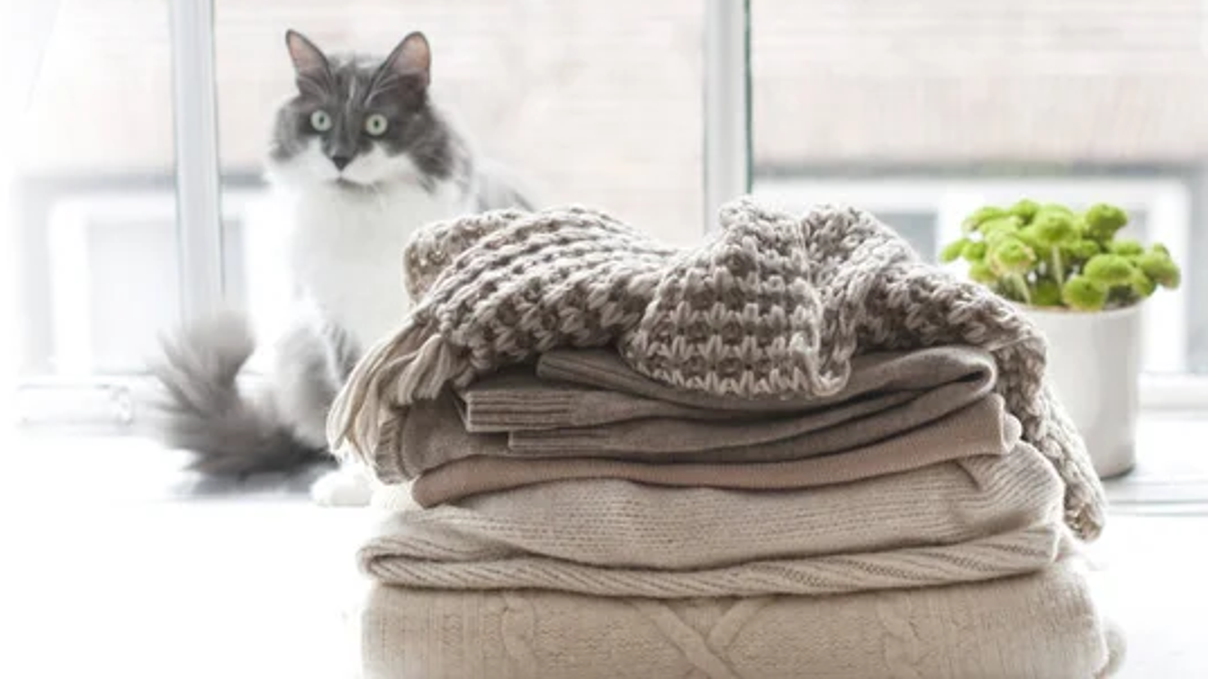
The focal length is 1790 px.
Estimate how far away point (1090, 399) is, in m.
1.371
